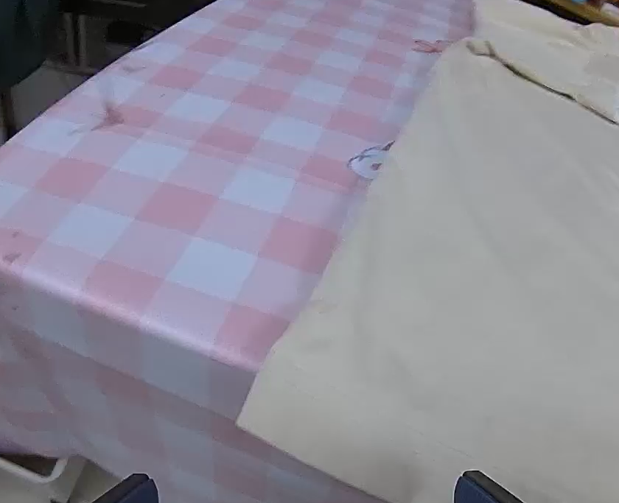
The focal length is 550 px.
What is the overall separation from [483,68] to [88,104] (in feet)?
0.890

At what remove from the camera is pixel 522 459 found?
0.160m

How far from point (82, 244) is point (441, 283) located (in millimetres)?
136

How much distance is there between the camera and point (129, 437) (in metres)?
0.226

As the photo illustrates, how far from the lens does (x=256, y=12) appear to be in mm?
387

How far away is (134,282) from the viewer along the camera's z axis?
0.184 m

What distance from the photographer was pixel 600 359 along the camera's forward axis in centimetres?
19.8

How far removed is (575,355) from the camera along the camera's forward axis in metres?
0.197

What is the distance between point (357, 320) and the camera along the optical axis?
0.617ft

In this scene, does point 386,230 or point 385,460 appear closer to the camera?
point 385,460

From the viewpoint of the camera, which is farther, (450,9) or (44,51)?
(450,9)

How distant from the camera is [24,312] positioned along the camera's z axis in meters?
0.189

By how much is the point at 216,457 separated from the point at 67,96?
19.9 cm

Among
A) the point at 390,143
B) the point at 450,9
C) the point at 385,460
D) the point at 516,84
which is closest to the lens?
the point at 385,460

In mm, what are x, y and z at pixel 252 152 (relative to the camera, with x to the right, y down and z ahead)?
(-26, -46, 251)

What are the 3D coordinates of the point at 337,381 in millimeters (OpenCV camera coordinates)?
(9, 41, 169)

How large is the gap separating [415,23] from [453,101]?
14.3cm
